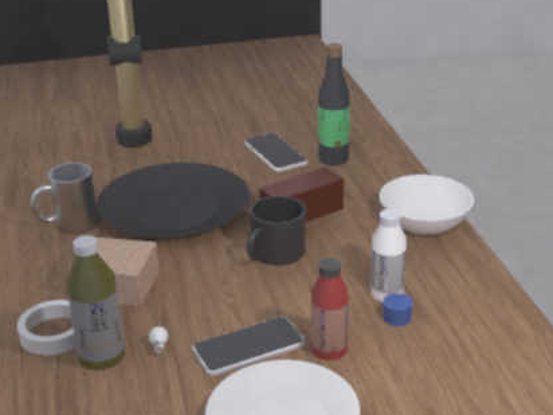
The phone located at (275, 152) appears at a camera distance of 185 centimeters.
The plate located at (282, 412) appears at a camera distance of 121 centimeters.
The bottle located at (329, 312) appears at a camera distance of 126 centimeters.
The spot at (248, 167) appears at a camera distance of 181 centimeters.
The spot at (302, 251) appears at a camera distance of 153 centimeters.
